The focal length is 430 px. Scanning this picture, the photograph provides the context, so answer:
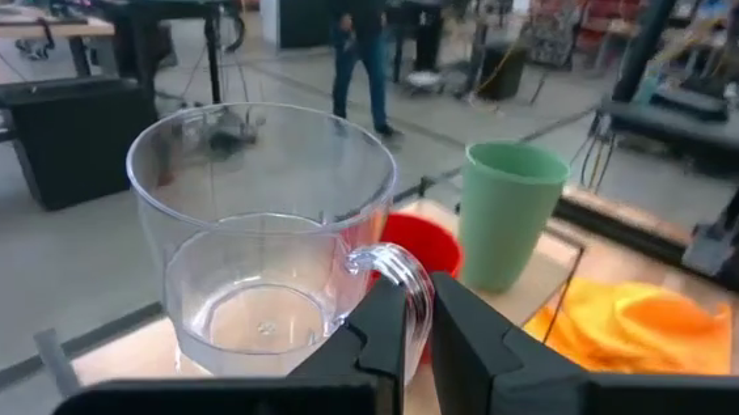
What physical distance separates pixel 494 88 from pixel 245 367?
431.9 centimetres

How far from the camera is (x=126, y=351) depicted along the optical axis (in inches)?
11.07

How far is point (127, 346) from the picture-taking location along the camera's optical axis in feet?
0.94

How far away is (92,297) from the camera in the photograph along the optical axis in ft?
5.21

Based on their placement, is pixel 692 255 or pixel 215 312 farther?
pixel 692 255

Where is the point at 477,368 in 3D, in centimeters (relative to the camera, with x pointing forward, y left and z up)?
(6.1, -1.6, -2.4)

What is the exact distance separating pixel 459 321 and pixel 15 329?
1.88 meters

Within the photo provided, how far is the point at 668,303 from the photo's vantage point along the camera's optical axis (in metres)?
0.58

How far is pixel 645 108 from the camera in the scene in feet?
3.77

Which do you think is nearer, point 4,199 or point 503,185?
point 503,185

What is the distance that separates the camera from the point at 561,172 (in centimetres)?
35.2

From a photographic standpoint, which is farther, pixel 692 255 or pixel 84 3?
pixel 84 3

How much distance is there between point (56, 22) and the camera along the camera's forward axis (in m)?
1.83

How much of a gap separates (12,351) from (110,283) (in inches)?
14.45

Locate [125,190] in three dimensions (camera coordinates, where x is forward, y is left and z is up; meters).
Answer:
(2.263, 1.299, 0.090)

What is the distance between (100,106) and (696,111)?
7.661 ft

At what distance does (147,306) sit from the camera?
1.56m
